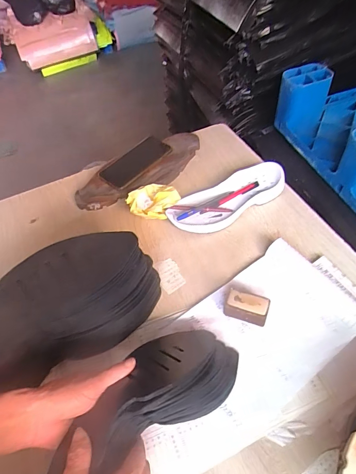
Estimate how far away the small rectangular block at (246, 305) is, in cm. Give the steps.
Opposite edges: (225, 300), (267, 313)
Actual size ≈ 7.2 cm
Size in pixels = √((267 − 225)² + (313 − 300)²) = 44 px
Focal length ≈ 330 px
Distance from the camera = focal length × actual size / size in pixels = 330 × 7.2 / 44 = 54.0 cm
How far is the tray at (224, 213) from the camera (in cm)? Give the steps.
Opposite edges: (174, 225), (284, 171)
Actual size ≈ 25.5 cm
Size in pixels = √((284 − 174)² + (225 − 171)²) = 123 px
Distance from the camera = focal length × actual size / size in pixels = 330 × 25.5 / 123 = 68.4 cm
